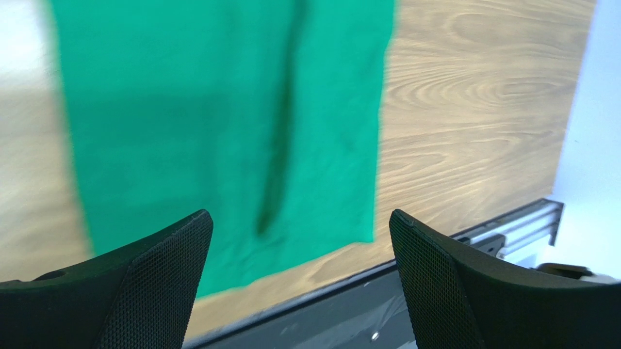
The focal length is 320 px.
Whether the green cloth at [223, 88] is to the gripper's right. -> no
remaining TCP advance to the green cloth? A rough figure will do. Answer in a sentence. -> The forward distance from the fingertips along the gripper's axis to the green cloth is 11 cm.
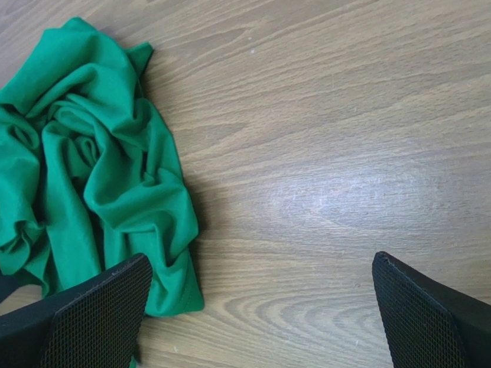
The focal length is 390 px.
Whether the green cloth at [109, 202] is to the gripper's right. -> no
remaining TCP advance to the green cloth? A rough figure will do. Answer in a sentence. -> The forward distance from the fingertips along the gripper's axis to the green cloth is 12 cm.
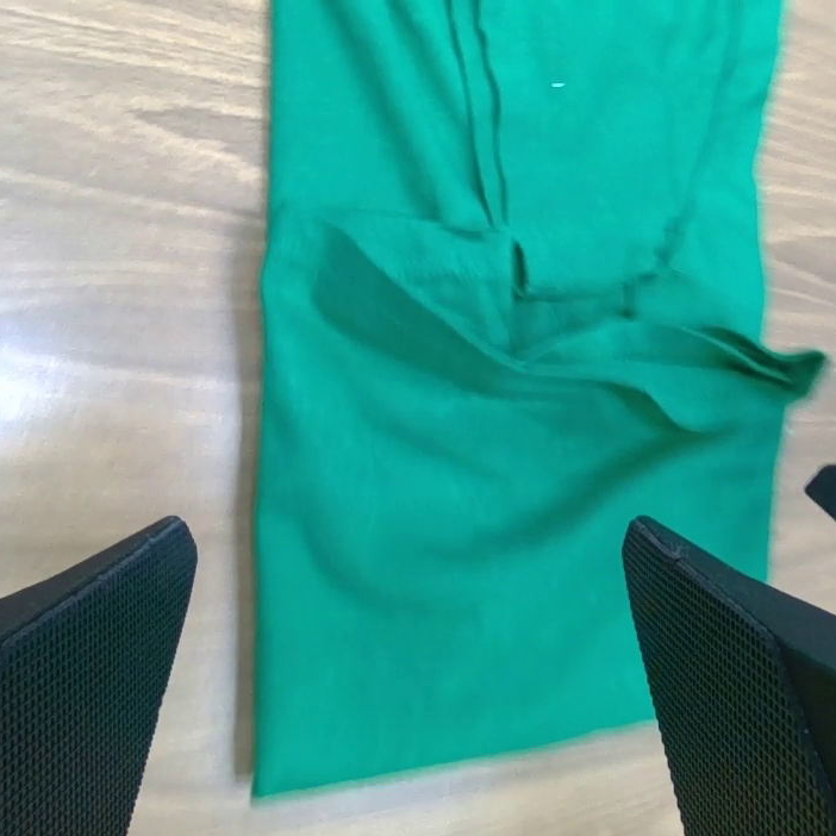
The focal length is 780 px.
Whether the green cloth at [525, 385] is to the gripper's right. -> yes
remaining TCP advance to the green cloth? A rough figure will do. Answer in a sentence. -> The forward distance from the fingertips along the gripper's axis to the green cloth is 13 cm.
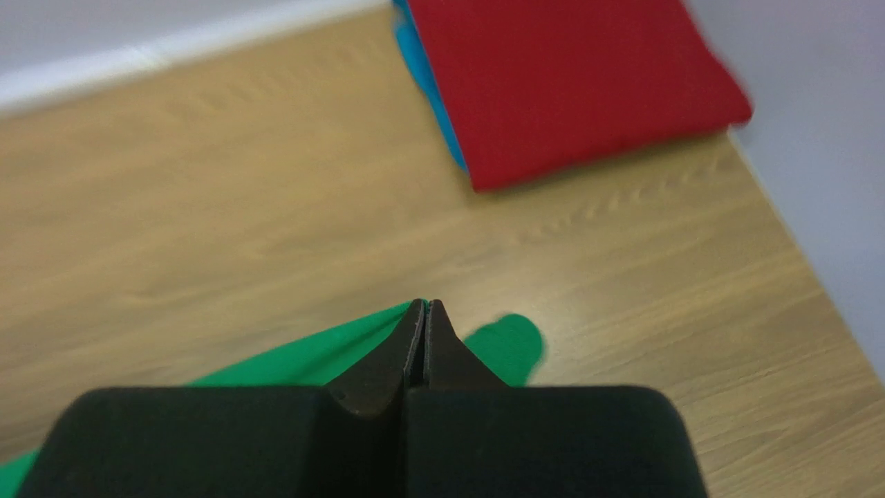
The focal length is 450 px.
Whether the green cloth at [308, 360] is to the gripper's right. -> no
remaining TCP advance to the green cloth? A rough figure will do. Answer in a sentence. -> The forward distance from the fingertips along the gripper's axis to the green cloth is 9 cm.
